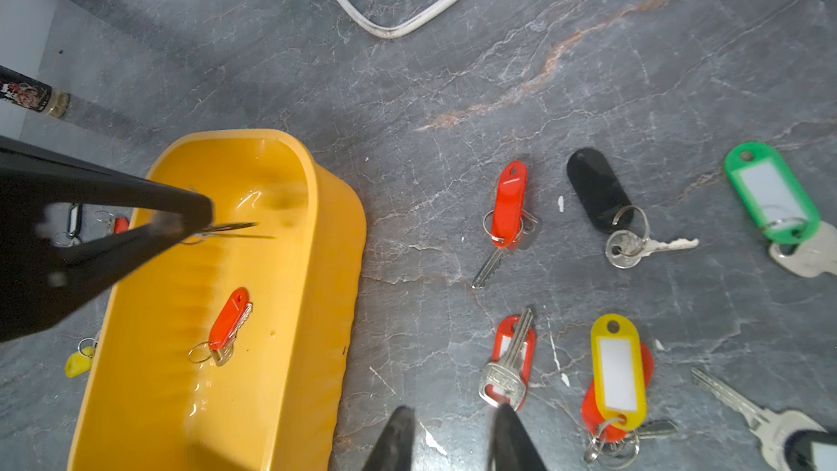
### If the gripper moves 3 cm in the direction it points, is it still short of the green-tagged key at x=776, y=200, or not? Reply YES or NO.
YES

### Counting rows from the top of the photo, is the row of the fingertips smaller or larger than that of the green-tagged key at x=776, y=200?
larger

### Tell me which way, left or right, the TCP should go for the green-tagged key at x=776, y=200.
right

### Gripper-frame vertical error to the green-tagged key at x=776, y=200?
up 3 cm

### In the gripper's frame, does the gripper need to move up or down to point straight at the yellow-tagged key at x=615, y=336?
down

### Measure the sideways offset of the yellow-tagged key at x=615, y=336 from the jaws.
right 8 cm

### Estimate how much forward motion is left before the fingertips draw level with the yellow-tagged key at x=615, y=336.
roughly 6 cm

